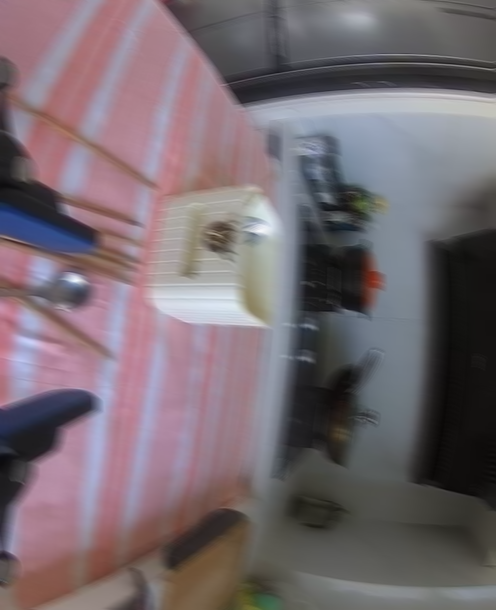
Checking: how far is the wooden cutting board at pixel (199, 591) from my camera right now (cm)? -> Approx. 41.8 cm.
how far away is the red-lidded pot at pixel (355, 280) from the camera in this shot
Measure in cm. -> Approx. 103.3 cm.
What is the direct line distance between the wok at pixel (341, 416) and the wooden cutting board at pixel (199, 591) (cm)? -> Approx. 60.5 cm.
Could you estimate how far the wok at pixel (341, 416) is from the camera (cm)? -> Approx. 90.6 cm.
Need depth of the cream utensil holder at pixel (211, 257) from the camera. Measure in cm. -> Approx. 39.5 cm.
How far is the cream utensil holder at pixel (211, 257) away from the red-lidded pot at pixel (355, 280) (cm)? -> Approx. 74.0 cm.
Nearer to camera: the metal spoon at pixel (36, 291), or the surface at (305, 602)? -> The metal spoon at pixel (36, 291).
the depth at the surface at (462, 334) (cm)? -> Approx. 105.3 cm.
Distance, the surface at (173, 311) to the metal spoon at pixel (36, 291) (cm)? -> Approx. 19.3 cm.
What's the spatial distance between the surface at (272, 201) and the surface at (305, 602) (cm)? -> Approx. 108.5 cm.
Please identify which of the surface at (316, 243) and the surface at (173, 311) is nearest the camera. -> The surface at (173, 311).
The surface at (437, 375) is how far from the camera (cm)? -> Approx. 110.1 cm.
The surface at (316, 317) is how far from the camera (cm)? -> Approx. 115.8 cm.
